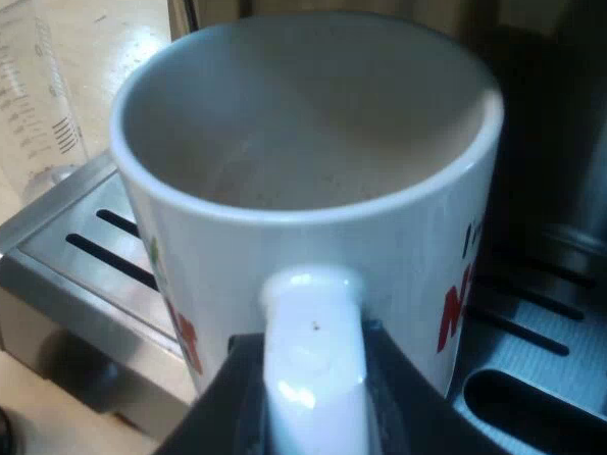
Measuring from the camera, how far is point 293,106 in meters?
0.175

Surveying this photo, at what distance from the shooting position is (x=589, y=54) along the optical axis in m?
0.180

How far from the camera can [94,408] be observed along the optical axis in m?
0.233

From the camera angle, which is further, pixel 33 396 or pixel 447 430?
pixel 33 396

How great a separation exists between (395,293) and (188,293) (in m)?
0.043

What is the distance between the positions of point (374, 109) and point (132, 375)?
0.114 meters

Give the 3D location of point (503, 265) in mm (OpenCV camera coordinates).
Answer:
(71, 14, 223)

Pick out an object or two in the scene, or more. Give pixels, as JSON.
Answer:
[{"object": "measuring glass", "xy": [21, 90]}]

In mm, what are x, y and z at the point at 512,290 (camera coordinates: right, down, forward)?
(73, 22, 217)

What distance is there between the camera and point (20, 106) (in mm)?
287

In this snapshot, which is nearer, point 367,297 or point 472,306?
point 367,297

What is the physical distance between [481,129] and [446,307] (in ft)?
0.136

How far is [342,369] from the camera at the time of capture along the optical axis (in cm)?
9.5

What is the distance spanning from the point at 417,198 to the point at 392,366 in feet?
0.104

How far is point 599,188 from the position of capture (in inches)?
8.13

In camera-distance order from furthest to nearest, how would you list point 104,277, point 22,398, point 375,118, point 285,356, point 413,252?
point 22,398 > point 104,277 > point 375,118 > point 413,252 > point 285,356

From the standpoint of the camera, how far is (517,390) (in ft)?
0.619

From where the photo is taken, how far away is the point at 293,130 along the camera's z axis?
0.591 feet
